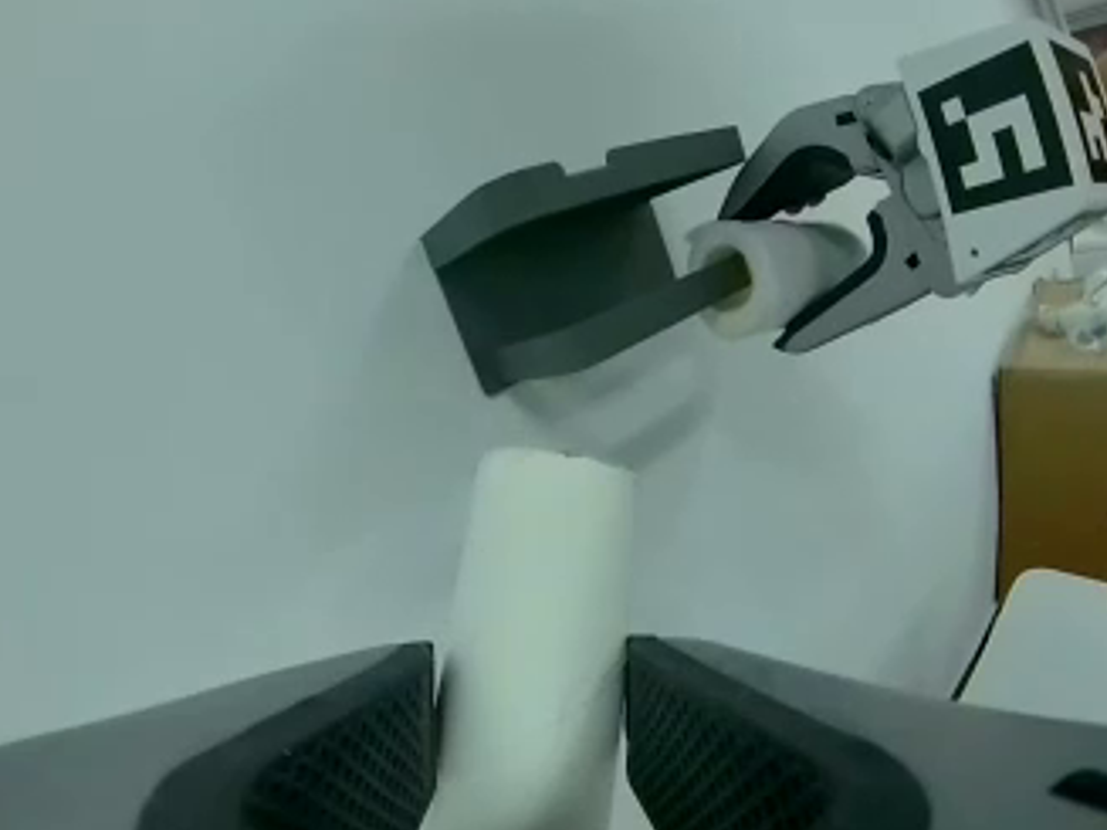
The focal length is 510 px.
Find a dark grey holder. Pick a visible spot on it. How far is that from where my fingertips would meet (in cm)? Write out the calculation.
Where the fingertips would meet: pixel (564, 630), depth: about 11.0 cm
Dark grey holder: pixel (550, 269), depth: about 31.4 cm
Forward = object depth - fingertip depth = 31.4 - 11.0 = 20.4 cm
Right of the fingertips: about 0.5 cm
Down from the fingertips: about -13.3 cm
Straight-line distance = sqrt(forward^2 + right^2 + down^2) = sqrt(20.4^2 + 0.5^2 + (-13.3)^2) = 24.4 cm
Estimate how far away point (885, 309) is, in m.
0.231
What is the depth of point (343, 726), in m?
0.060
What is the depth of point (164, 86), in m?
0.207
